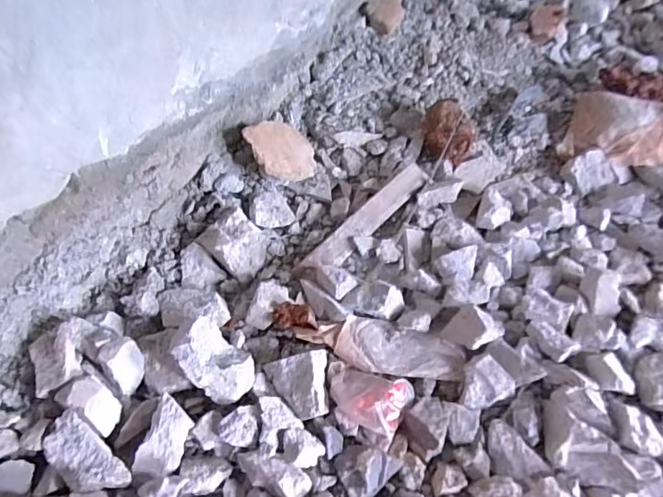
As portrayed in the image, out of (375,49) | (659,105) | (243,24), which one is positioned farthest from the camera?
(375,49)

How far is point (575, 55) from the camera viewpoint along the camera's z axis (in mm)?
1005

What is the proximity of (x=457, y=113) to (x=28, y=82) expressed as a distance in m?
0.60

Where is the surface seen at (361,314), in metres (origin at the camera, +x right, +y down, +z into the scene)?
(0.040, 0.088, 0.633)

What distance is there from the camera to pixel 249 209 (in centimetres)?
70.7

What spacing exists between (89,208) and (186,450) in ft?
1.07

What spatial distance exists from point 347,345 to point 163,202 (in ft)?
1.14

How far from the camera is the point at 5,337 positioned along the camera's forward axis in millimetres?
559

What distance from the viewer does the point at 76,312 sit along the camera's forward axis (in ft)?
2.00

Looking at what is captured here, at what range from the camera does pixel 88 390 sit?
51.5cm

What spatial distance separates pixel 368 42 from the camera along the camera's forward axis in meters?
0.94

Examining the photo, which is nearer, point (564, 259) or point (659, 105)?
point (564, 259)

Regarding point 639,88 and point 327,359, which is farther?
point 639,88

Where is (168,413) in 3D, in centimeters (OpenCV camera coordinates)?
(-17.7, 17.9, 51.8)

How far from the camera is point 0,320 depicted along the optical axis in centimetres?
55.8

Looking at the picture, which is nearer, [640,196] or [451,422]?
[451,422]

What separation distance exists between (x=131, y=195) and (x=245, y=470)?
1.282ft

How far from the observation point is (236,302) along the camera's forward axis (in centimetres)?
65.8

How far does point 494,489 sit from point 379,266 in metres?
0.31

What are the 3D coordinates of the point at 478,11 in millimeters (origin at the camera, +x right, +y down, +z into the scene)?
(334, -538, 1079)

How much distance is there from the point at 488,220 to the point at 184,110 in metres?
0.47

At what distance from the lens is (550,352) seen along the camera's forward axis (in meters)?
0.58

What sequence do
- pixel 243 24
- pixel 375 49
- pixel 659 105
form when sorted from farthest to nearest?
pixel 375 49
pixel 659 105
pixel 243 24
